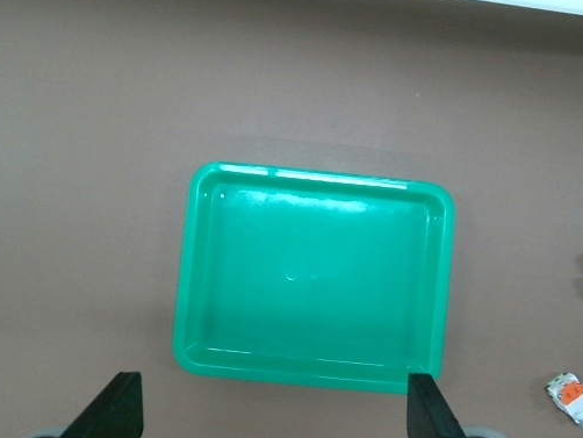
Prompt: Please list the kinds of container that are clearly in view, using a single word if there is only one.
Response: Tray

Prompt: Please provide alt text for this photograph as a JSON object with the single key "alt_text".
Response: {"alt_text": "An empty green rectangular tray on a plain brownish-grey surface, with two dark gripper fingers at the bottom edge and a small white and orange item at the right edge."}

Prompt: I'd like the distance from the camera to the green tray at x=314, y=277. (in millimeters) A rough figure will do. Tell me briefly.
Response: 586 mm or so.

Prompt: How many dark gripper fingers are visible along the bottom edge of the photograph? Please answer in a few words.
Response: Two gripper fingers

